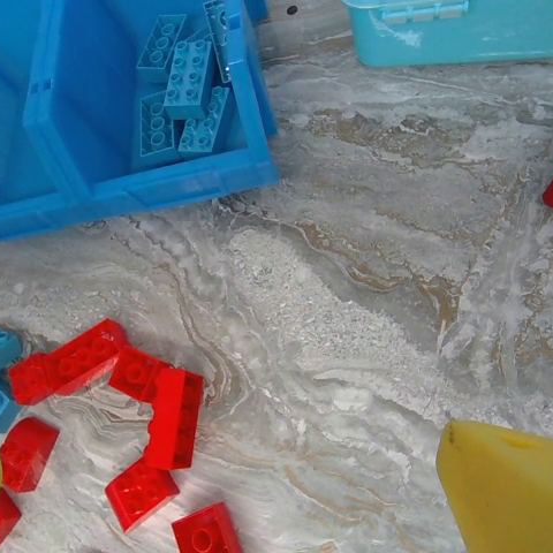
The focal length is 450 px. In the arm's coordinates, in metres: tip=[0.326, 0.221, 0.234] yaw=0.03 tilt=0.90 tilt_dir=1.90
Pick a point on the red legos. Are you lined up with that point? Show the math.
Red legos: pixel (172, 415)
Going straight down, the gripper lands at: (342, 458)
Gap right in the image ~ -0.101 m
Gap up in the image ~ 0.029 m
Image right, in the arm's axes = (cos(yaw), sin(yaw)) = (cos(0.03), sin(0.03)) = (1.000, 0.030)
Image up, in the arm's axes = (-sin(yaw), cos(yaw)) = (-0.030, 1.000)
Move = gap right * image right + gap up * image up = -0.101 * (1.000, 0.030) + 0.029 * (-0.030, 1.000) = (-0.102, 0.026) m
Goal = tip + move = (0.326, 0.221) + (-0.102, 0.026) = (0.224, 0.247) m
Distance to move = sqrt((-0.102)**2 + 0.026**2) = 0.105 m
Lined up (within 0.02 m)? 0.105 >= 0.02, so no
